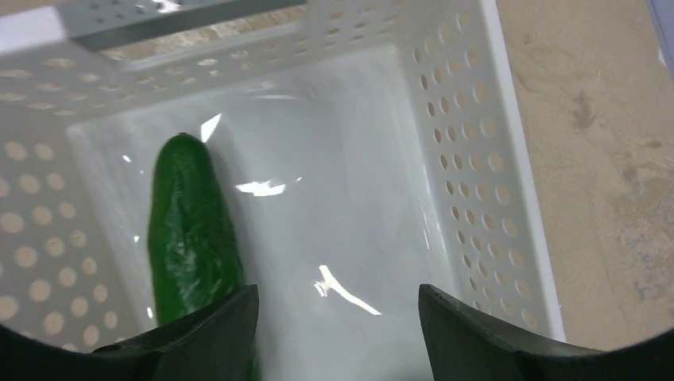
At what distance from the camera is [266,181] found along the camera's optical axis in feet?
0.643

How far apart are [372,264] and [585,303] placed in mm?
159

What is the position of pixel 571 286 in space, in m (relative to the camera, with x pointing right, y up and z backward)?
(0.158, -0.063, -0.236)

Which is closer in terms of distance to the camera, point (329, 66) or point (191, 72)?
point (191, 72)

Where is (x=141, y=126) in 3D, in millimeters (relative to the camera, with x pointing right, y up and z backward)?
(-109, 37, -185)

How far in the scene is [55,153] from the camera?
167 millimetres

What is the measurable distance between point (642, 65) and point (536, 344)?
24.8 cm

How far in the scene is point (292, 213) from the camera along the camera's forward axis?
0.200 meters

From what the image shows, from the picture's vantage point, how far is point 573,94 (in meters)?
0.222

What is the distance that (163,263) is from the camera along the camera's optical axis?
6.32 inches

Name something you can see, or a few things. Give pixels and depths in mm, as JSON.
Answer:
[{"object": "green cucumber", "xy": [191, 230], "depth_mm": 161}]

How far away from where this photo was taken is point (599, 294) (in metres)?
0.240

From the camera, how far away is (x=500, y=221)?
6.12 inches

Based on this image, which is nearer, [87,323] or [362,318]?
[87,323]

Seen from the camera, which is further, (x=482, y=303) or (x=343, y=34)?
(x=482, y=303)

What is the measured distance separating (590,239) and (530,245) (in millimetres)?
134

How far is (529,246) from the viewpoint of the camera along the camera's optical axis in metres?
0.141

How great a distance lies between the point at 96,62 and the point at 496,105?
0.153 meters
